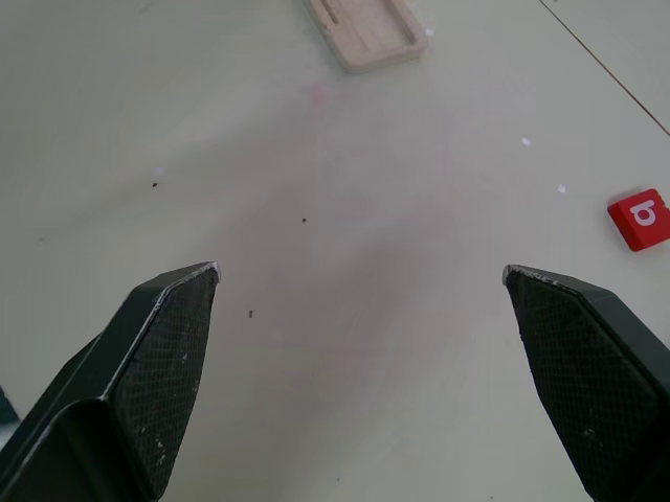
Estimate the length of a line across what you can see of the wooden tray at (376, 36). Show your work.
Real size ~ 6.2 cm
Edges: (325, 36), (425, 36)
Size in pixels = 425 - 325 = 100 px
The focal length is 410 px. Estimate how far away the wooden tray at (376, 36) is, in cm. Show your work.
Depth = focal length * real size / size in pixels = 410 * 6.2 / 100 = 25.4 cm
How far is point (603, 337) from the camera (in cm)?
6.5
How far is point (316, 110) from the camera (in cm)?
22.1
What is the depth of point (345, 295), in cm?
18.7
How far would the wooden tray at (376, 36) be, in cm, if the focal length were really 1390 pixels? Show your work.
Depth = focal length * real size / size in pixels = 1390 * 6.2 / 100 = 86.2 cm
